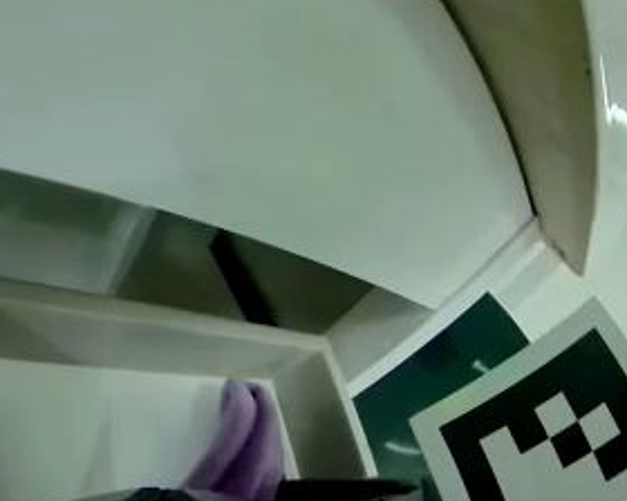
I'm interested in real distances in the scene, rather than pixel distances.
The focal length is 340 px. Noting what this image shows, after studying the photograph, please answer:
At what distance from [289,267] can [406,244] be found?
7.17 inches

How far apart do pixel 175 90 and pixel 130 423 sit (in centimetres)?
17.5

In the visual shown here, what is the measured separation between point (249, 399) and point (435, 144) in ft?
0.512

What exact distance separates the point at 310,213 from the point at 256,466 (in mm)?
131

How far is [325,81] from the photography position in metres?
0.088

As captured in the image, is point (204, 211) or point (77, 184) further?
point (204, 211)

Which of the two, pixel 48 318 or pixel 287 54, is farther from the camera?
pixel 48 318

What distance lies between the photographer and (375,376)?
0.287 meters

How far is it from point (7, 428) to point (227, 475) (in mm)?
116

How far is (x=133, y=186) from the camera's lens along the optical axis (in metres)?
0.076

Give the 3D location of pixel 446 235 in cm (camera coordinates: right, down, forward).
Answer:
(6.5, -0.8, 18.0)

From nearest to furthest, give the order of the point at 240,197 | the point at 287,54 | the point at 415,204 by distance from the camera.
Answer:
the point at 287,54 → the point at 240,197 → the point at 415,204

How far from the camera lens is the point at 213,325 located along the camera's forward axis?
7.34 inches

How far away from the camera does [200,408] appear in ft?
0.663

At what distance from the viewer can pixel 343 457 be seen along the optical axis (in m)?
0.220

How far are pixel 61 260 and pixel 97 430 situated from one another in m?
0.507

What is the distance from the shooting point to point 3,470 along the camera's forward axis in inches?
3.32

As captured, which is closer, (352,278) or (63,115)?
(63,115)

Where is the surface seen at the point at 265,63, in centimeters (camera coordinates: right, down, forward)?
(-0.8, -4.2, 7.6)

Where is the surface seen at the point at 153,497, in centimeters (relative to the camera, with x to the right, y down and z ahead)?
(-4.2, 7.4, 7.6)

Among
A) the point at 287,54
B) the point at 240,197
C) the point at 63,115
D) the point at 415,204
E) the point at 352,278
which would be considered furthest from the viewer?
the point at 352,278

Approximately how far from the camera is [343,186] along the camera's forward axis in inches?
4.63

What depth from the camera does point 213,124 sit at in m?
0.079
